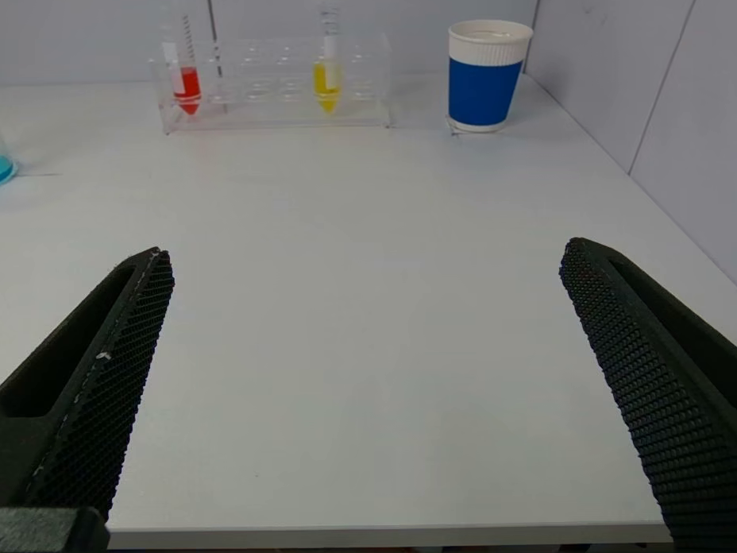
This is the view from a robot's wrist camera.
Prompt: please estimate depth for point column 735, row 289
Response: About 34.4 centimetres

Prompt: Which has more distance from the camera: point column 425, row 516 or point column 487, row 275?
Response: Point column 487, row 275

Prompt: Point column 414, row 63 — depth?
Response: About 67.9 centimetres

Prompt: How far away does point column 700, row 427 sit from the point where this was shot?
Response: About 8.1 centimetres

Prompt: Which has more distance from the camera: point column 467, row 204 or point column 627, row 403?
Response: Point column 467, row 204

Prompt: what's the real distance point column 627, row 403 to point column 735, row 289
Response: About 30.4 centimetres

